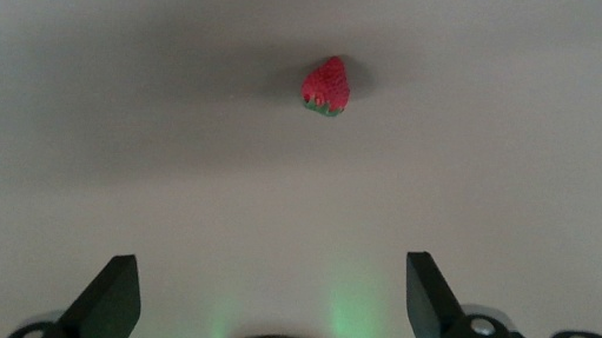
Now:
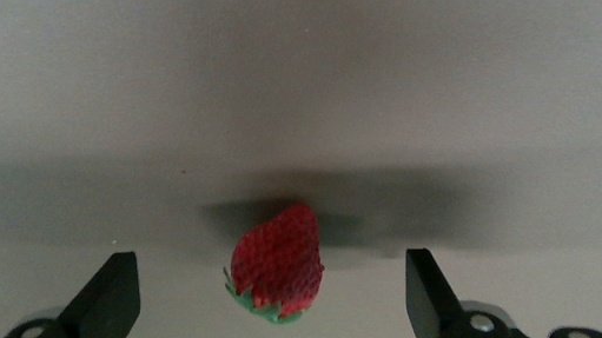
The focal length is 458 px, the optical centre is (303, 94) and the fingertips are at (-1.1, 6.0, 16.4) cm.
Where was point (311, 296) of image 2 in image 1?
[345, 100]
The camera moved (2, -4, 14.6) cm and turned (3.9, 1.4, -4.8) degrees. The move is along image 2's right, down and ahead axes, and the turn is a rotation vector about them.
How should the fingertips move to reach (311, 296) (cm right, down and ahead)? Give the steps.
In image 1: (345, 100)
Lens distortion: small
With the camera's turn undone = (345, 100) rotated by (-3.9, -1.4, 4.8) degrees = (332, 134)
Parallax in y = 134 − 296 = -162 px
Pixels from centre = 134 − 94 = 40 px
Depth = (focal length × move down − pixels from centre × move ahead) / parallax = (458 × (-4) − 40 × 14.6) / (-162) = (-1832 − 584) / (-162) = -2416 / (-162) = 14.9 cm
Right of the camera = (x − centre x) × depth / focal length = (311 − 303) × 14.9 / 458 = 0.3 cm
Down from the camera = (y − centre y) × depth / focal length = (296 − 94) × 14.9 / 458 = 6.6 cm
Offset = (right, down, depth) − fingertips = (0.3, 6.6, 14.9) − (-1.1, 6.0, 16.4) = (1.4, 0.6, -1.5) cm
Would closing now pinch that exact spot? yes
